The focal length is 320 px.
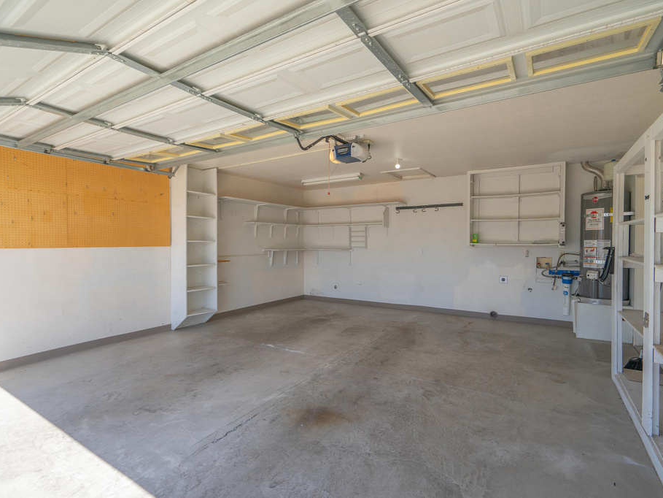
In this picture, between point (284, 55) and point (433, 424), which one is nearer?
point (284, 55)

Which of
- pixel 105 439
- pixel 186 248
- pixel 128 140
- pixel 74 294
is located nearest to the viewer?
pixel 105 439

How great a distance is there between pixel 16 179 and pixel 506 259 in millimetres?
6944

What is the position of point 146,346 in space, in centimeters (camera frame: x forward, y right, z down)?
(439, -247, 130)

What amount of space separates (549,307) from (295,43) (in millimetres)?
5529

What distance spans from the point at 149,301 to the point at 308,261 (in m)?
3.73

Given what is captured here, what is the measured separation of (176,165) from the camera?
4.79 metres

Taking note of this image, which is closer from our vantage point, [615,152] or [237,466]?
[237,466]

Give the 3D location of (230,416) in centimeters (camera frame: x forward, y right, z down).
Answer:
(262, -81, 135)

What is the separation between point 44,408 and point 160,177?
3348 mm

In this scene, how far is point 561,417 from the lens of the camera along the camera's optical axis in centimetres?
251

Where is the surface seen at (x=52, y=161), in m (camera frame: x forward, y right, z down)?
(4.03, -3.39, -1.07)

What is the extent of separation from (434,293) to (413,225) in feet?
4.58

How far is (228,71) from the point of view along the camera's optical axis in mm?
2089

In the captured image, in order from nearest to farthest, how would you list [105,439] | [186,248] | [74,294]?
[105,439] < [74,294] < [186,248]

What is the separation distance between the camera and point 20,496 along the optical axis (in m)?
1.85

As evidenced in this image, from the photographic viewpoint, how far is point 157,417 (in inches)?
104

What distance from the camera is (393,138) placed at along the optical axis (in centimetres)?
373

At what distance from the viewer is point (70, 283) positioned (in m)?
4.16

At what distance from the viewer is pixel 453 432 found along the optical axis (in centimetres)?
236

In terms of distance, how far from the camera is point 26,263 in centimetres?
383

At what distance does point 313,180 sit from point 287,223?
1537mm
